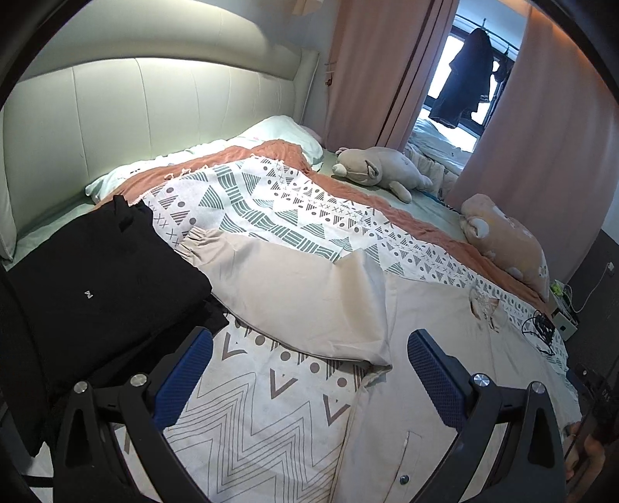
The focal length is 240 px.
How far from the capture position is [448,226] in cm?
99.9

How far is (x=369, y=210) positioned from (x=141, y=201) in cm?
65.3

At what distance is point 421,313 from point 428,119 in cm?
176.7

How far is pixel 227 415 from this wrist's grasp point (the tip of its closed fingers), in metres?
0.183

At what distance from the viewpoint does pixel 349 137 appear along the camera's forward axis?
1.389 meters

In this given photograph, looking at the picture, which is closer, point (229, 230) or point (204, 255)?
point (204, 255)

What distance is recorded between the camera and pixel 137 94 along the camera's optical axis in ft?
1.320

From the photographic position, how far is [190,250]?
415mm

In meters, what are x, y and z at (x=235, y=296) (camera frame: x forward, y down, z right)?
(0.372, 0.056, -0.117)

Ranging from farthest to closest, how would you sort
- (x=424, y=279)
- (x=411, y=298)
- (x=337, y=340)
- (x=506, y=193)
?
1. (x=506, y=193)
2. (x=424, y=279)
3. (x=411, y=298)
4. (x=337, y=340)

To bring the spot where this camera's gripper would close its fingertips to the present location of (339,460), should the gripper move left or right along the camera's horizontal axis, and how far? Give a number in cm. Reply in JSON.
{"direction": "right", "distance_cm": 3.8}

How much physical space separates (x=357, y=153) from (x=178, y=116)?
30.59 inches

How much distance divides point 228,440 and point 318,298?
11.28 inches

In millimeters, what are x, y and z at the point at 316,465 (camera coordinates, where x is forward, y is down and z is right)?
(200, 232, 11)

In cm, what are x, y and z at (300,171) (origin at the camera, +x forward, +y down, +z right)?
(82.9, -33.3, -2.6)

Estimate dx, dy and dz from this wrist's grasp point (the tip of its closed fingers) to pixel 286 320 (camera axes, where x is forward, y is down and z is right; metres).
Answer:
(0.237, 0.057, -0.032)

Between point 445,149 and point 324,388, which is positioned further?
point 445,149

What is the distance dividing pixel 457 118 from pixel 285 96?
50.20 inches

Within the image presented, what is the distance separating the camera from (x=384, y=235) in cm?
70.0

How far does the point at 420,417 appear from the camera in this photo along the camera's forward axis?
0.272 meters

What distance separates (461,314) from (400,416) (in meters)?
0.340

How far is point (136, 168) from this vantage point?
0.483 metres

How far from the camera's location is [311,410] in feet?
0.845

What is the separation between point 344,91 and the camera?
1.241m

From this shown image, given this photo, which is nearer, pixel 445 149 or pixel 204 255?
pixel 204 255

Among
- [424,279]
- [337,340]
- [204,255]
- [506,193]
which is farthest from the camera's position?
[506,193]

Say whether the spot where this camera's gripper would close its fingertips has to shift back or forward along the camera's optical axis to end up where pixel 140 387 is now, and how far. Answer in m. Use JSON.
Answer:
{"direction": "back", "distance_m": 0.069}
